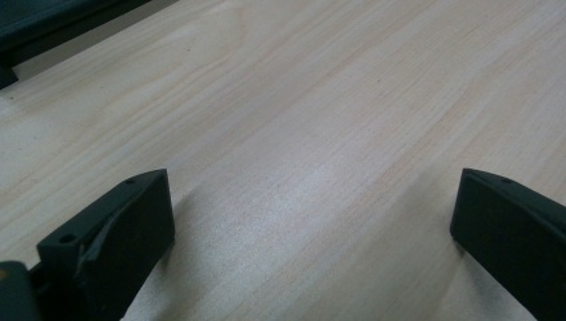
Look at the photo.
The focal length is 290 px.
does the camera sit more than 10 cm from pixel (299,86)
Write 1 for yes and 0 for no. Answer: 1
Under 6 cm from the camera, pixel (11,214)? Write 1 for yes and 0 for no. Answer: 0
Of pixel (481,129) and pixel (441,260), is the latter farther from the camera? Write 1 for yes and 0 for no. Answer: 0
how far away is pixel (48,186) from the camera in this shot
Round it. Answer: 14 cm
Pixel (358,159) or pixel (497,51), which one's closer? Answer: Pixel (358,159)
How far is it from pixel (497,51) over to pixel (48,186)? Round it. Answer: 25 cm
